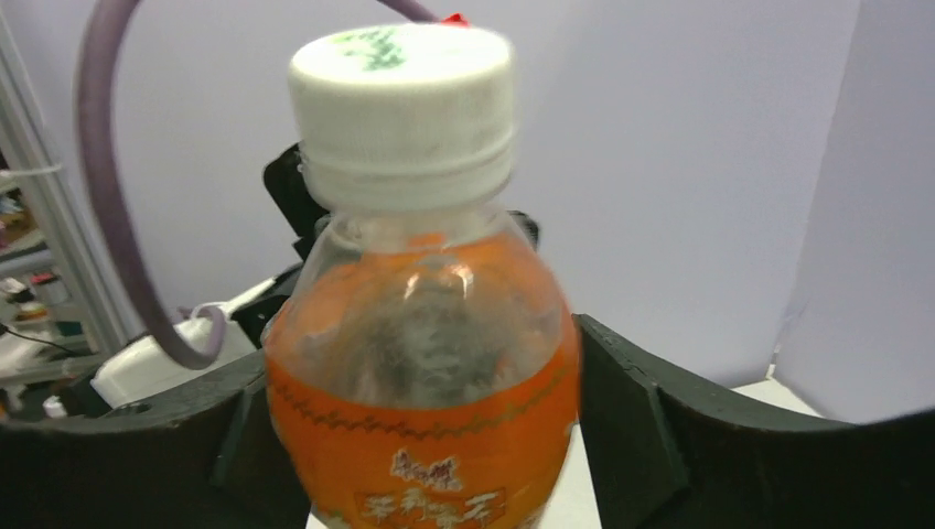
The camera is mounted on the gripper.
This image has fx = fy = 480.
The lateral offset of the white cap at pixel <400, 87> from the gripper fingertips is 0.8 centimetres left.
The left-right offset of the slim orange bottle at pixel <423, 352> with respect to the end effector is 0.5 centimetres left.
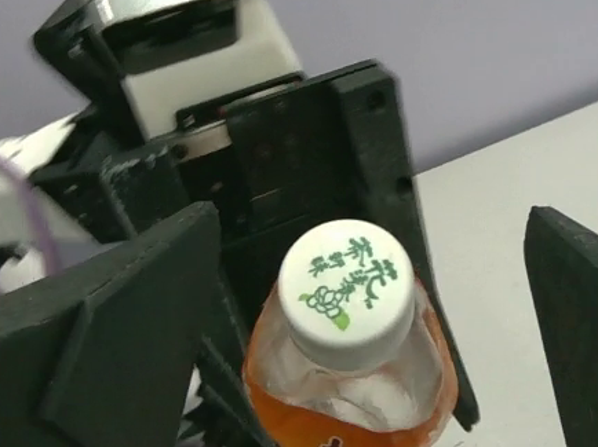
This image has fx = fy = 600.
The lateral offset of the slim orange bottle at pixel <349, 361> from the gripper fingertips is 0.4 centimetres left.
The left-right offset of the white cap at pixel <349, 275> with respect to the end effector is 0.4 centimetres left.
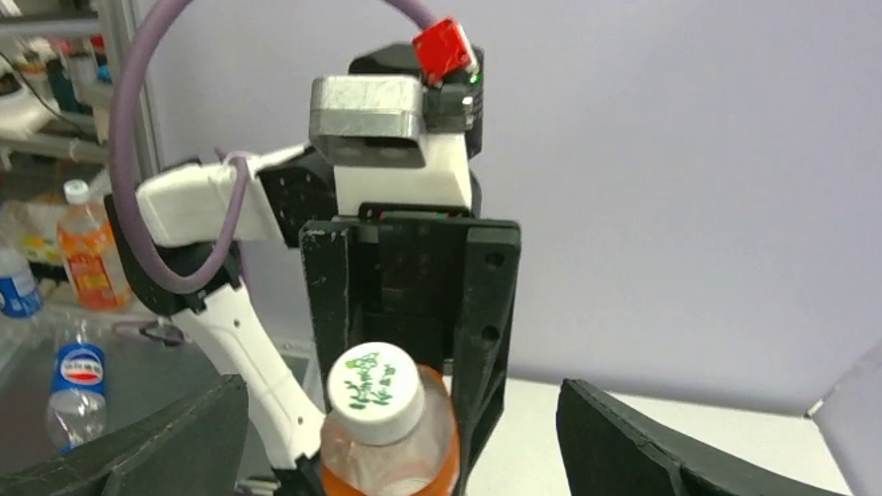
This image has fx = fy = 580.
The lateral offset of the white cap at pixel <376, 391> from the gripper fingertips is 0.8 centimetres left.
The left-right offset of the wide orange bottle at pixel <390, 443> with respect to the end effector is 0.4 centimetres left.
